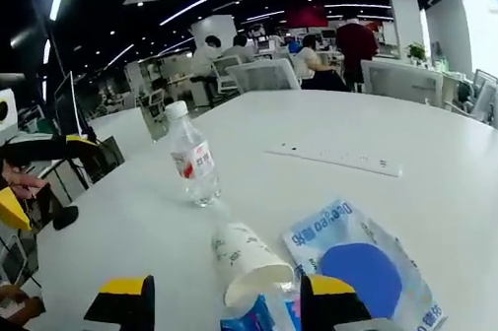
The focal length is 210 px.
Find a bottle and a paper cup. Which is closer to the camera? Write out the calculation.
Bottle: at (190, 152), depth: about 30.6 cm
Paper cup: at (248, 265), depth: about 17.6 cm
Compare the depths: 17.6 < 30.6
Closer: paper cup
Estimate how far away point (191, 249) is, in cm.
30.3
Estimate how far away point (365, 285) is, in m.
0.161
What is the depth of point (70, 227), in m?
0.443
